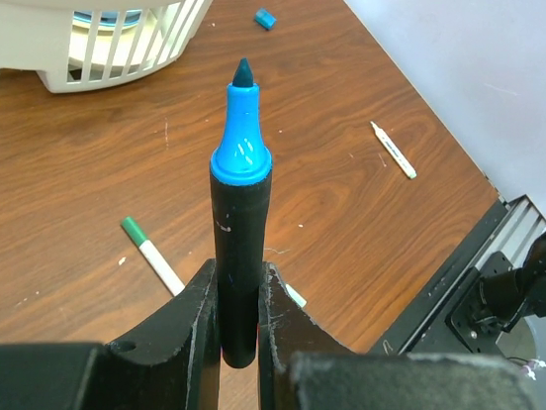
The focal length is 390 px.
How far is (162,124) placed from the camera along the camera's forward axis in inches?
17.55

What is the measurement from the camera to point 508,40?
0.67 m

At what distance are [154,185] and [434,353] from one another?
1.291 ft

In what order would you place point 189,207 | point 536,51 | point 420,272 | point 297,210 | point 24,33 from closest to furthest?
point 24,33 → point 189,207 → point 297,210 → point 420,272 → point 536,51

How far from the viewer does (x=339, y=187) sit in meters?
0.54

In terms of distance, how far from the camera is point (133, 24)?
1.157 ft

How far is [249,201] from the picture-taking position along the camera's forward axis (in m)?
0.10

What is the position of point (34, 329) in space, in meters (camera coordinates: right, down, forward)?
(-0.192, 0.100, 0.302)

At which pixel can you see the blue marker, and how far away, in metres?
(238,262), 0.109 metres

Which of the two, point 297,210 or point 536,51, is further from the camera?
point 536,51

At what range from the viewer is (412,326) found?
490 mm

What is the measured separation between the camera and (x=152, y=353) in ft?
0.22

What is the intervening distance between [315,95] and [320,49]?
12.1cm

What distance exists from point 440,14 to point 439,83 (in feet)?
0.42

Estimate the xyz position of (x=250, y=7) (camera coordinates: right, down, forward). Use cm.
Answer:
(-3.6, -32.2, 62.6)

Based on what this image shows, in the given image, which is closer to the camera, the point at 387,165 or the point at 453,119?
the point at 387,165

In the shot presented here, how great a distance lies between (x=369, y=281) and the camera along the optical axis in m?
0.49

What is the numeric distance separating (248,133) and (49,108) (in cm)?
37.9
